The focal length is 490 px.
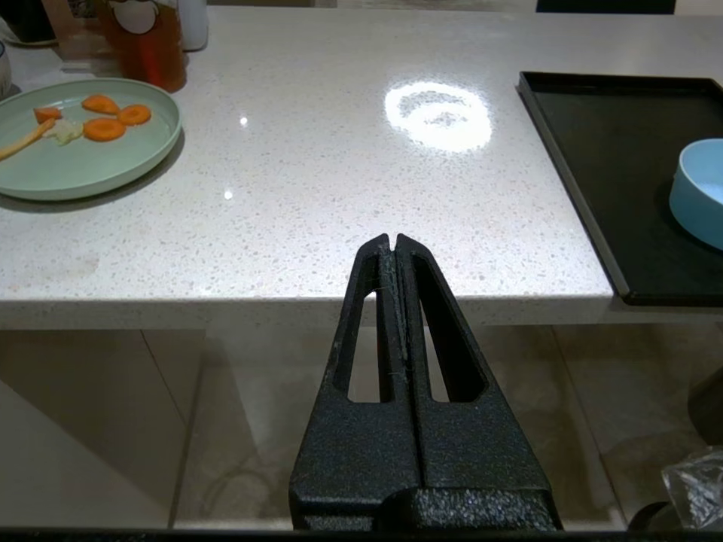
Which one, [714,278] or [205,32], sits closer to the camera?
[714,278]

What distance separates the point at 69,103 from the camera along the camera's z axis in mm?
522

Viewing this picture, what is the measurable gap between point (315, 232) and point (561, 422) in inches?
42.17

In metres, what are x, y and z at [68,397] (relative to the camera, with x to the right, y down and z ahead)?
(-0.351, 0.152, 0.574)

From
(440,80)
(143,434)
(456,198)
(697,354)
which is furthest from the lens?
(697,354)

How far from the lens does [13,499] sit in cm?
47.4

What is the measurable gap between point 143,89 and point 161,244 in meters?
0.223

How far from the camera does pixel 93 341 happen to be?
63.5 cm

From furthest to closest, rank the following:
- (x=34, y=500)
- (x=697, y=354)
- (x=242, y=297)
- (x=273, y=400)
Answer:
1. (x=697, y=354)
2. (x=273, y=400)
3. (x=34, y=500)
4. (x=242, y=297)

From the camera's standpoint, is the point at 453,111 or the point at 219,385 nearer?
the point at 453,111

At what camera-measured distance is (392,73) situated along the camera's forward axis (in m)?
0.630

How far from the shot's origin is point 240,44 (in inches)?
26.56

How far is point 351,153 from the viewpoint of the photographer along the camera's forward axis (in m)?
0.500

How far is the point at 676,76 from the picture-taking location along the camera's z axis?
60.9 centimetres

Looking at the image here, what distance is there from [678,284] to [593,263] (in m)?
0.062

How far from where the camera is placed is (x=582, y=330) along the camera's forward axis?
144.5 cm

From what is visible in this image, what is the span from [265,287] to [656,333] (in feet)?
4.671

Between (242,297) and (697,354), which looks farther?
(697,354)

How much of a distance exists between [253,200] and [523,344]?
1147 mm

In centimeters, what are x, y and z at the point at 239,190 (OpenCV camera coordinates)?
(-11.3, -7.4, 45.1)

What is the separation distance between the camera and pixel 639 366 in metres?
1.371

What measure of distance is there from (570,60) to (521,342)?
2.935 feet

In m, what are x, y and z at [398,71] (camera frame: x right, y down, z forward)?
(0.048, -0.258, 0.638)
